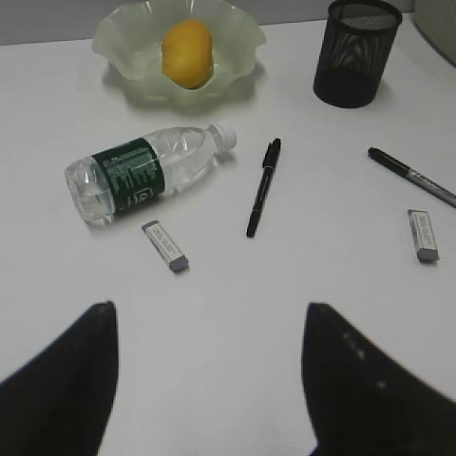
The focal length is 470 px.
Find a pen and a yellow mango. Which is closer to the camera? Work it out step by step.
Pen: at (400, 168), depth: about 49.5 cm
Yellow mango: at (186, 42), depth: about 56.0 cm
Depths: 49.5 < 56.0
Closer to the camera: pen
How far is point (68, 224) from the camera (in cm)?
44.8
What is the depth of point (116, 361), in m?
0.119
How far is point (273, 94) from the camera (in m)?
0.595
